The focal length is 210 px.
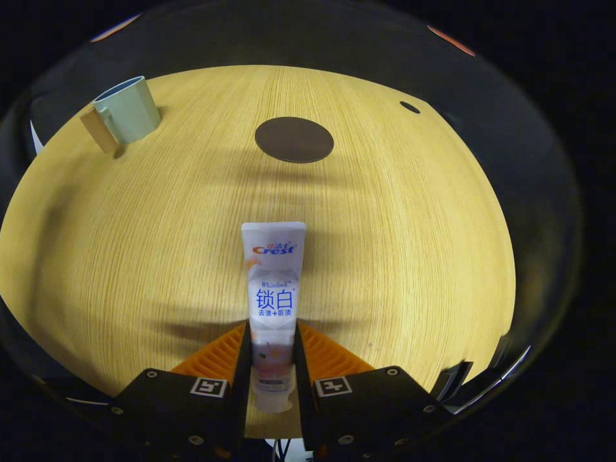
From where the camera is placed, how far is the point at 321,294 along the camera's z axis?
14.4 centimetres

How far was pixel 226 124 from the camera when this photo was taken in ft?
0.654

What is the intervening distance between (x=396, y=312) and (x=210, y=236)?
6.57 inches

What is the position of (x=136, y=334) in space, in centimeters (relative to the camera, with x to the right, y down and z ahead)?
(-12.8, 9.4, 10.0)

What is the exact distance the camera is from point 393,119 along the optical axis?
0.269 metres

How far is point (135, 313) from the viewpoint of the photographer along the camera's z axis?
0.107 m

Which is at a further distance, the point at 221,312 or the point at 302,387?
the point at 221,312

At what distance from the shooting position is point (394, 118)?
27.2 cm

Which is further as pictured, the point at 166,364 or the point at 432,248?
the point at 432,248

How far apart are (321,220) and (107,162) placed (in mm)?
272

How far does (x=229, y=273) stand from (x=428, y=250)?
0.593 ft

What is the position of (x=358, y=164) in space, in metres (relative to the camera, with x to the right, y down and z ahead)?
(0.055, -0.078, 0.202)

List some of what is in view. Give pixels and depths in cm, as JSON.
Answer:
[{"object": "white toothpaste tube", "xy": [272, 301], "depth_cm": 10.8}, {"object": "desktop", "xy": [114, 256], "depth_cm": 11.8}, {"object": "dark brown round coaster", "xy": [294, 139], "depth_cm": 20.1}]

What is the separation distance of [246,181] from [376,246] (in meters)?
0.128

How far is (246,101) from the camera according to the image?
22.6cm

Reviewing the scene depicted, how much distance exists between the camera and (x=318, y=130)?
21.5 cm

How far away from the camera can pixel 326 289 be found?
0.146m

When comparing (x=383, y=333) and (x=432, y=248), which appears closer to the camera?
(x=383, y=333)
